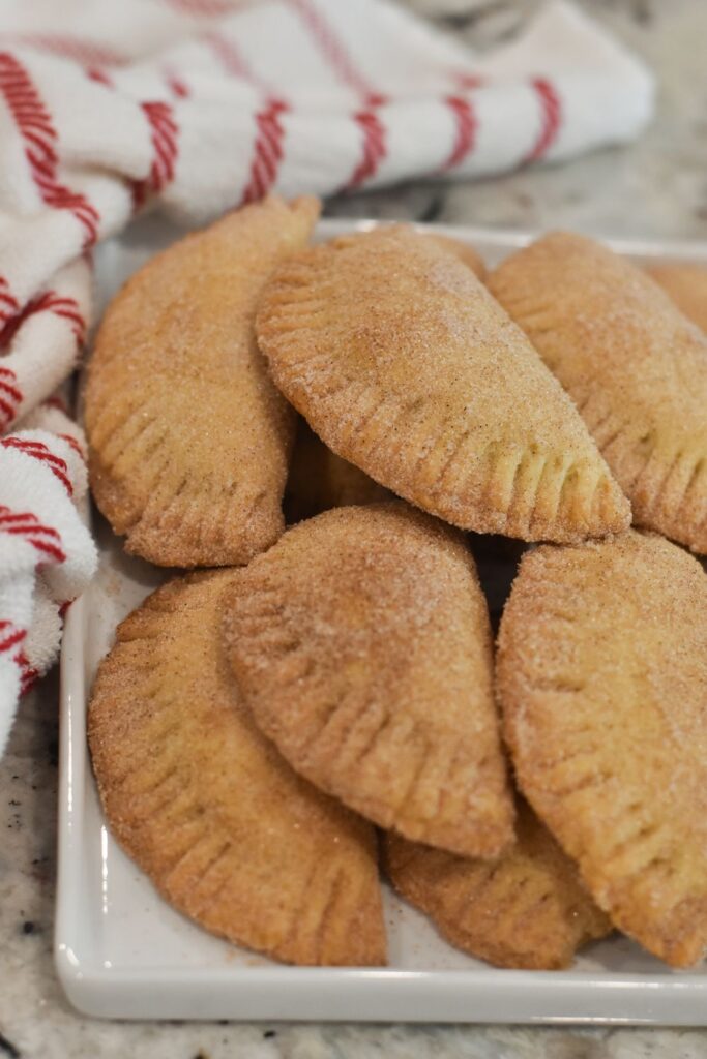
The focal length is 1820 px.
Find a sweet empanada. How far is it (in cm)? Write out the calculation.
Pixel: (223, 793)
Opposite edges: (121, 625), (330, 962)
Size in pixels = sqrt((330 - 121)^2 + (962 - 625)^2) = 397 px
Real size: about 9.8 cm
Depth = focal length * real size / size in pixels = 1820 * 9.8 / 397 = 44.9 cm
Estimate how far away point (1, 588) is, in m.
0.46
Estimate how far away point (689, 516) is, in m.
0.50
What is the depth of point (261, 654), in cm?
45.4
